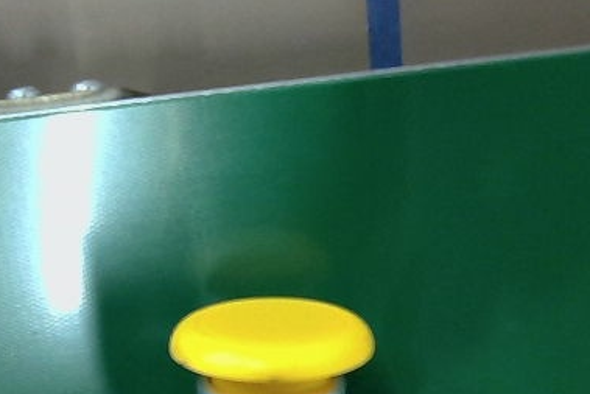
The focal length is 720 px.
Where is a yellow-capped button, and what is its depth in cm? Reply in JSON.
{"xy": [262, 349], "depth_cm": 14.2}
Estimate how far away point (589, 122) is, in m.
0.156
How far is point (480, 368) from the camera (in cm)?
16.6
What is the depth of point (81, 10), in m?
0.216
